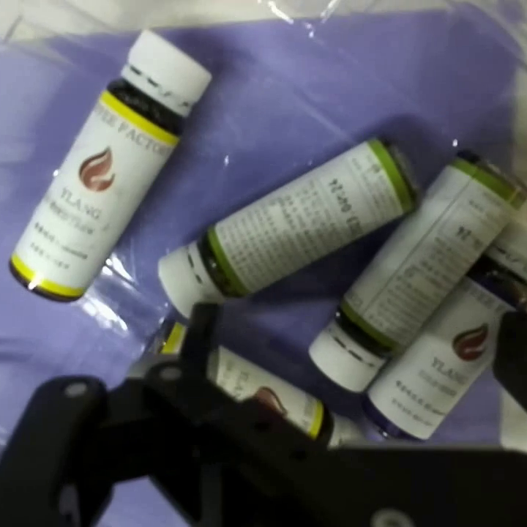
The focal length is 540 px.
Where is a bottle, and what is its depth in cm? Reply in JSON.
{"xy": [129, 134], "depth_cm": 15.1}
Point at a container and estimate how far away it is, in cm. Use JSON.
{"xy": [481, 75], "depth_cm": 16.5}
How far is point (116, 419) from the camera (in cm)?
10.9
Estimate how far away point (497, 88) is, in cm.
16.6
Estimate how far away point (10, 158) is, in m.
0.18
